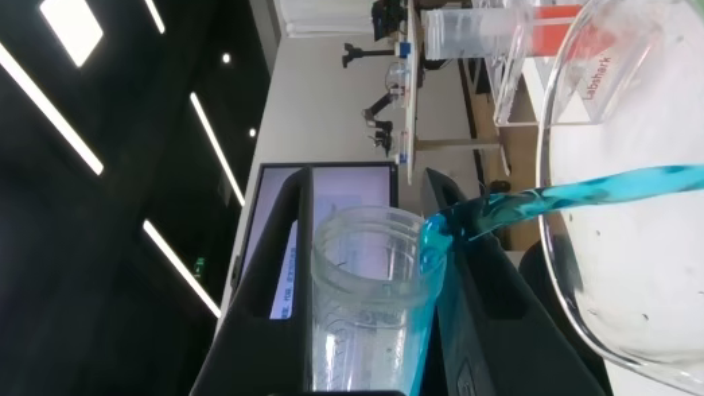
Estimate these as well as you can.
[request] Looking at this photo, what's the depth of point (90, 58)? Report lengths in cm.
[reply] 390.0 cm
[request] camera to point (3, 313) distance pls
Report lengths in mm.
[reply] 3190 mm
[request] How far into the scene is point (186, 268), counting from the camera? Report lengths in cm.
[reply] 493.2 cm
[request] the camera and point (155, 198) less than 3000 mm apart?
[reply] No
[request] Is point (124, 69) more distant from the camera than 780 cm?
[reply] No
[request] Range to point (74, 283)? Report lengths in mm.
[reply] 3706 mm
